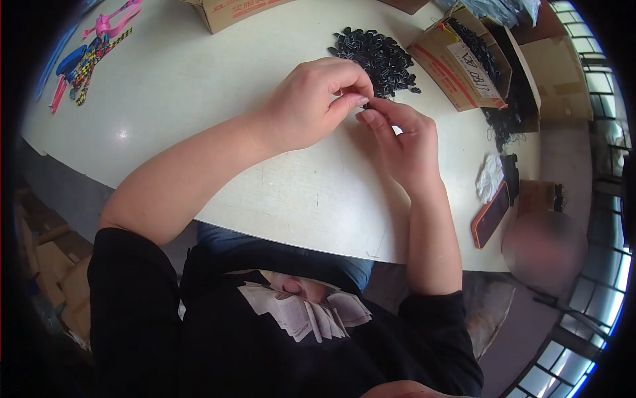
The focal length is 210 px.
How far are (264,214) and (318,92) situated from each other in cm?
15.1

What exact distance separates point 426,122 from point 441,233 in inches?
5.39

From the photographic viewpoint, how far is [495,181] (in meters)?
0.320

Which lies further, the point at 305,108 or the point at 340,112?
the point at 340,112

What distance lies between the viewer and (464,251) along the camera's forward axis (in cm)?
34.5

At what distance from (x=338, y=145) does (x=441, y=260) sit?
20.3 centimetres

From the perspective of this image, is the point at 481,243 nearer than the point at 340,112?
No

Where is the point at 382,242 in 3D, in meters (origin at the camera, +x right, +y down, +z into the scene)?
(0.080, 0.060, 0.282)

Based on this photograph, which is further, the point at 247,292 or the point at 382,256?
the point at 382,256

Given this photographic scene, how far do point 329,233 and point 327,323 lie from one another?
4.46 inches

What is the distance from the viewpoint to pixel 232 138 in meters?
0.156

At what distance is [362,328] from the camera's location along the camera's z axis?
20.2 centimetres

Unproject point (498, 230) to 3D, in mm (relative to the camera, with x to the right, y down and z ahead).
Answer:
(409, 71, 356)

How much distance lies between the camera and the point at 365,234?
10.78 inches

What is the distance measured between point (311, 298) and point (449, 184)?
0.289 metres

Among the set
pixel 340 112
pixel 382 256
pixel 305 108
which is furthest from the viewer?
pixel 382 256

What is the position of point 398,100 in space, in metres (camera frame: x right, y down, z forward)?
(0.104, -0.145, 0.258)

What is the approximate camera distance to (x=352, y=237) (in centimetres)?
26.8

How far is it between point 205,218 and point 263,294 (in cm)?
11.3

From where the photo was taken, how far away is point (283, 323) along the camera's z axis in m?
0.168

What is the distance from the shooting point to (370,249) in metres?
0.278

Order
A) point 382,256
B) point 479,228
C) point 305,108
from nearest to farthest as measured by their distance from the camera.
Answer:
point 305,108 < point 382,256 < point 479,228

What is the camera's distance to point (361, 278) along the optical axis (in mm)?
463
